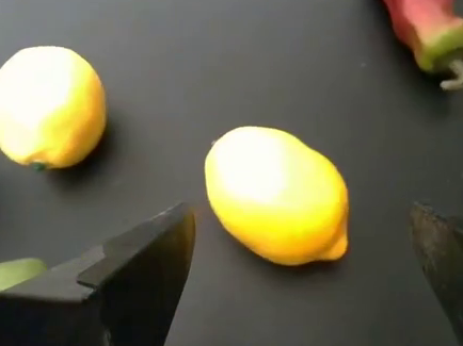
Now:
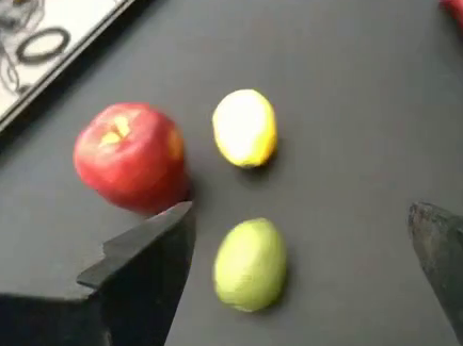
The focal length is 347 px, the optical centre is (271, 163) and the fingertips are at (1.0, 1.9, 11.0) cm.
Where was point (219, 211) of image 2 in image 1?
out of view
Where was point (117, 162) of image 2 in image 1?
out of view
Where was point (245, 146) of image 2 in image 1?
[32, 131]
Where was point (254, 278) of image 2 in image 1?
out of view
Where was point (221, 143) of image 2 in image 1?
out of view
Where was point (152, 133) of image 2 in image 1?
out of view
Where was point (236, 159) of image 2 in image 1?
[16, 153]
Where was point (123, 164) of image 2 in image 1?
out of view
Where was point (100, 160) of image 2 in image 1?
out of view
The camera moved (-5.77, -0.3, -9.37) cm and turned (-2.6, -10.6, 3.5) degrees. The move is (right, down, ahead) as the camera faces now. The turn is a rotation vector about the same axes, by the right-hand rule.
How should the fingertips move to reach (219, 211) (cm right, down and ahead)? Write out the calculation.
In image 1: out of view, so can't triangulate
Depth ≈ 28.2 cm
Right of the camera = (x - centre x) × depth / focal length = (219 - 271) × 28.2 / 347 = -4.2 cm
Down from the camera = (y - centre y) × depth / focal length = (211 - 163) × 28.2 / 347 = 3.9 cm
From the fingertips = (right, down, depth) - fingertips = (-4.2, 3.9, 28.2) - (1.0, 1.9, 11.0) = (-5.2, 2.0, 17.2) cm
Would closing now pinch that exact spot? no
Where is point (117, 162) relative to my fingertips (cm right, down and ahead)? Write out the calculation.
In image 1: out of view, so can't triangulate
Depth ≈ 22.3 cm
Right of the camera = (x - centre x) × depth / focal length = (117 - 271) × 22.3 / 347 = -9.9 cm
Down from the camera = (y - centre y) × depth / focal length = (162 - 163) × 22.3 / 347 = -0.1 cm
From the fingertips = (right, down, depth) - fingertips = (-9.9, -0.1, 22.3) - (1.0, 1.9, 11.0) = (-10.9, -2.0, 11.3) cm
Would closing now pinch that exact spot? no
